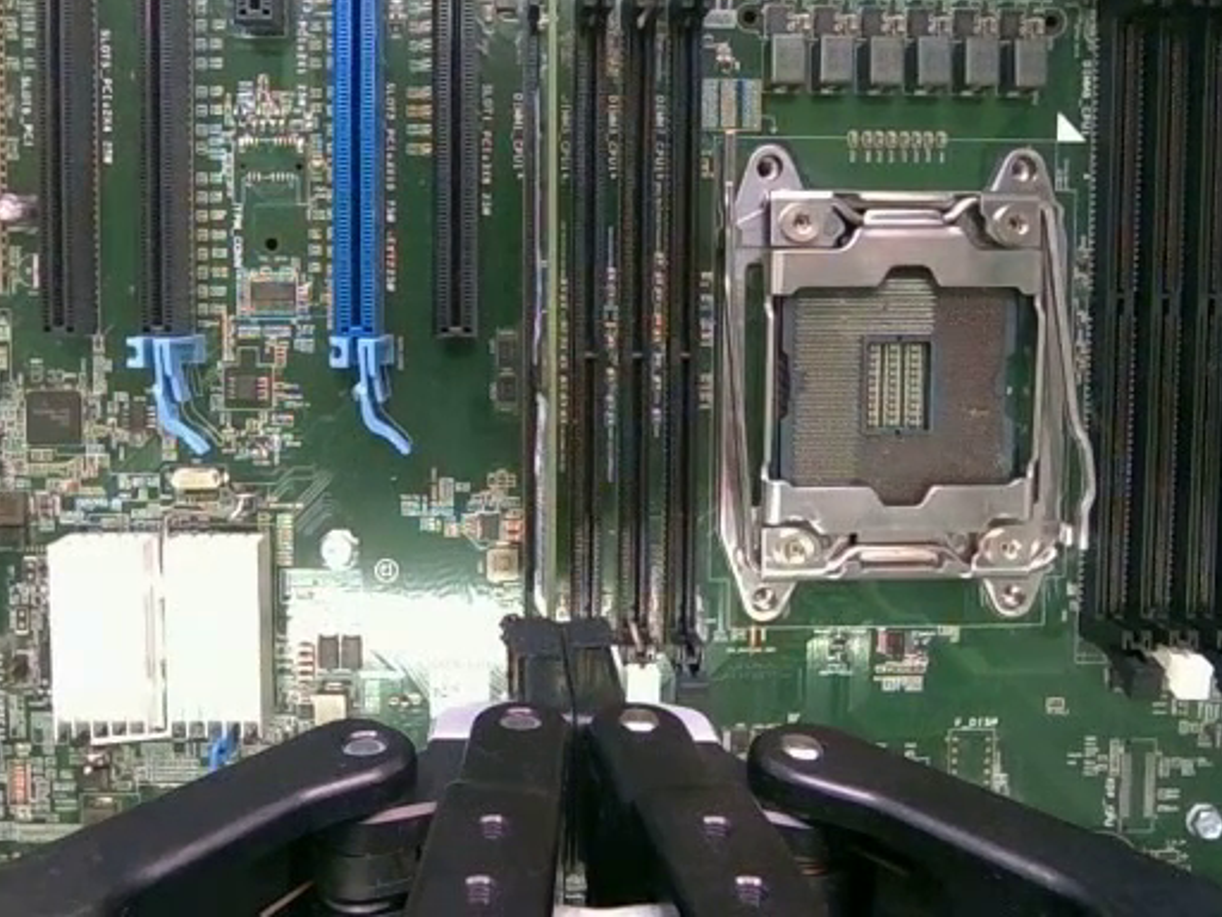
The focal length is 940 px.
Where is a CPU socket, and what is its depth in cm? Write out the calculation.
Location: (900, 433)
Opposite edges: (906, 194), (906, 576)
Span in the image = 576 − 194 = 382 px
Physical span ≈ 8.2 cm
Depth = focal length × physical span ÷ span in the image = 940 × 8.2 ÷ 382 = 20.2 cm
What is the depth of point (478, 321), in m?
0.20
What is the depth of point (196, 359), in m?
0.20
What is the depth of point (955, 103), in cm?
20.3
